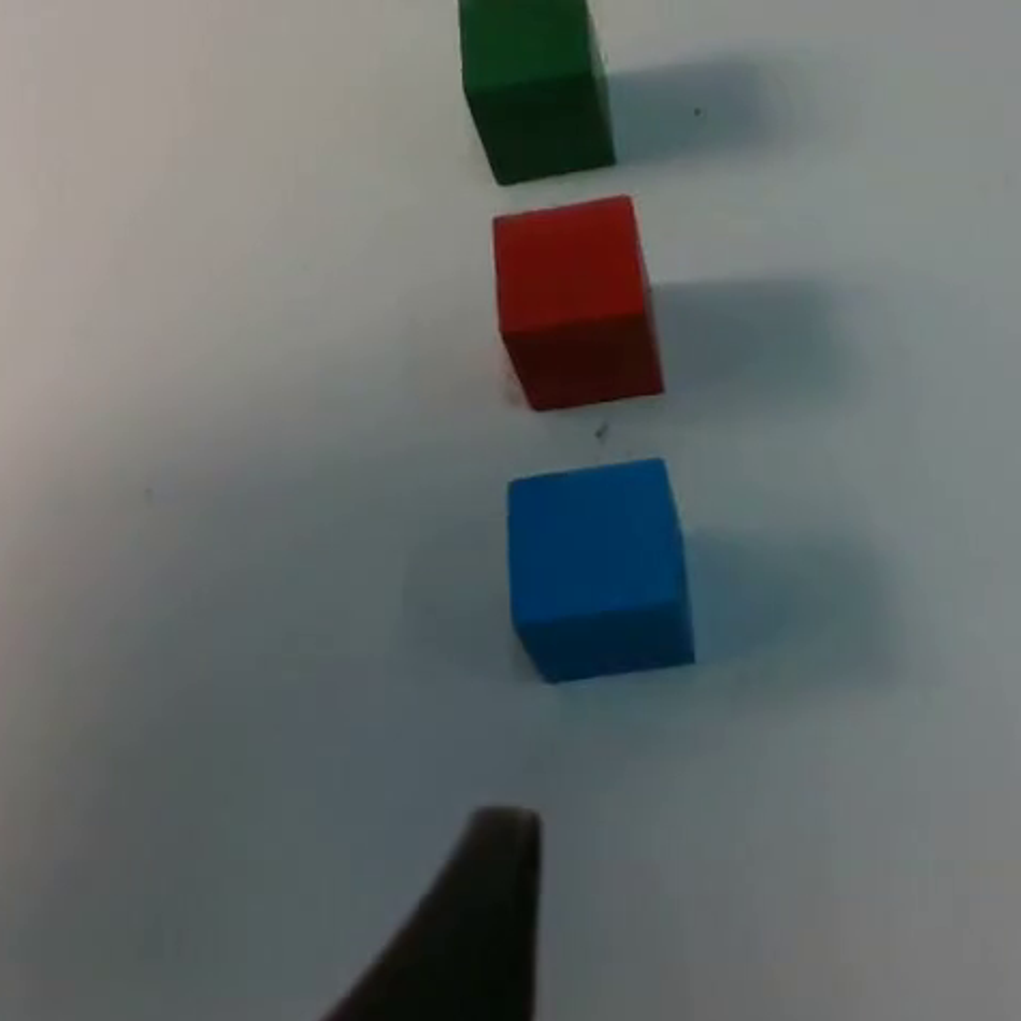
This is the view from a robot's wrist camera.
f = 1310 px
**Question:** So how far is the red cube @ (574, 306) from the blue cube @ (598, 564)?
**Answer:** 94 mm

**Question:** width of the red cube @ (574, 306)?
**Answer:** 48 mm

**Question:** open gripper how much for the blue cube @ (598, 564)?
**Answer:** 51 mm

